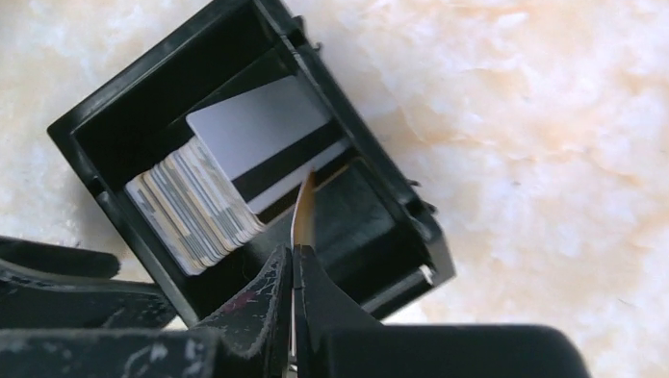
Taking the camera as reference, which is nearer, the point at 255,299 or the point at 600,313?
the point at 255,299

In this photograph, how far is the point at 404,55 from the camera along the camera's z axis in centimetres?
25.6

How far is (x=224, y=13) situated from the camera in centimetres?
17.7

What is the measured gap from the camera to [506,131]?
262mm

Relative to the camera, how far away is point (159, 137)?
250 mm

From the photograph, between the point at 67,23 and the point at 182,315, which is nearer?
the point at 182,315

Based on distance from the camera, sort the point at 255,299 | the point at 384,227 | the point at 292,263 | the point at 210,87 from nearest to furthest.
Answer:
the point at 255,299 → the point at 292,263 → the point at 210,87 → the point at 384,227

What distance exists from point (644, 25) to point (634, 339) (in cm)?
19.4

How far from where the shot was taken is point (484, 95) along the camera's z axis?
10.22 inches

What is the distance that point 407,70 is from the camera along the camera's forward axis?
25.7 centimetres

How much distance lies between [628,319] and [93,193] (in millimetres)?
320

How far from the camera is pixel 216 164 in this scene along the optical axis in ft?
0.613

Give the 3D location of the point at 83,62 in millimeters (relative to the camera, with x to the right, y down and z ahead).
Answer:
(-158, -80, 251)

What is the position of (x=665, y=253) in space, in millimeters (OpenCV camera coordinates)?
(206, 40, 271)

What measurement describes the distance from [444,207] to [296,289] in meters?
0.177

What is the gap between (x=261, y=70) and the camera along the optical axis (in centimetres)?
25.2

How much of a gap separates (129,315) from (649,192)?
0.303m
